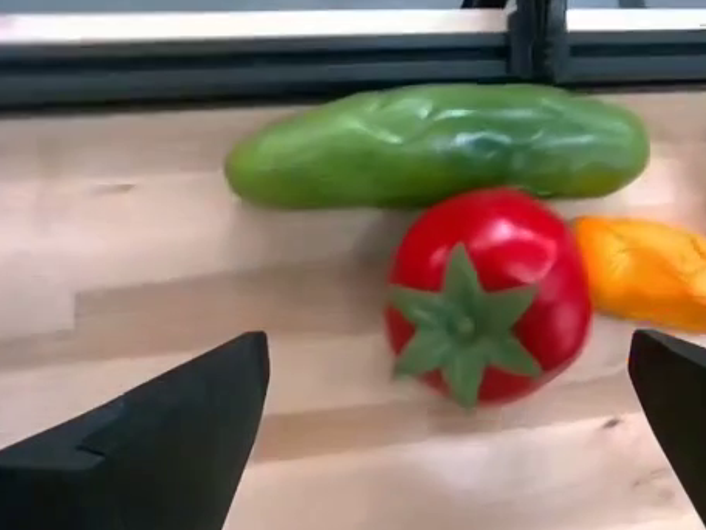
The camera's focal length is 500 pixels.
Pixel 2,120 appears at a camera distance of 21.0 centimetres.
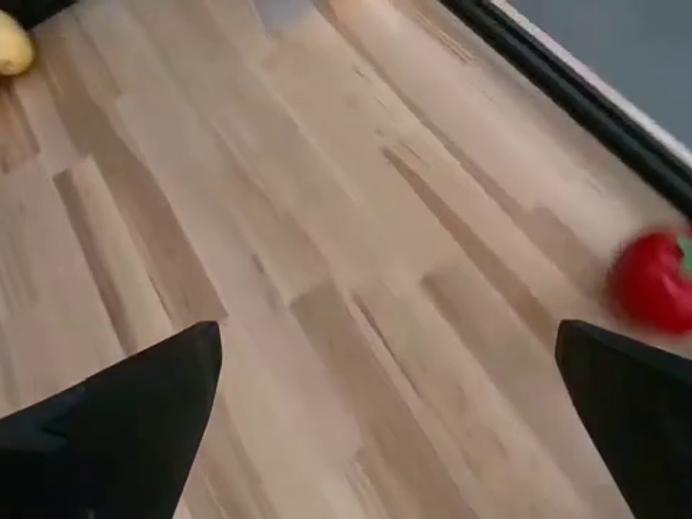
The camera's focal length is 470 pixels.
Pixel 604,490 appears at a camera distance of 28.1 centimetres.
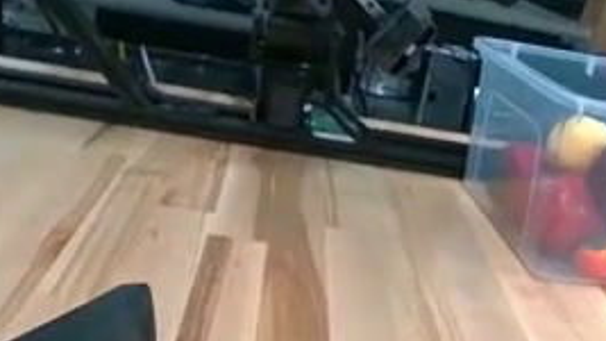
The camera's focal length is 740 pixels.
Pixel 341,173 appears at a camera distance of 73.3 centimetres.
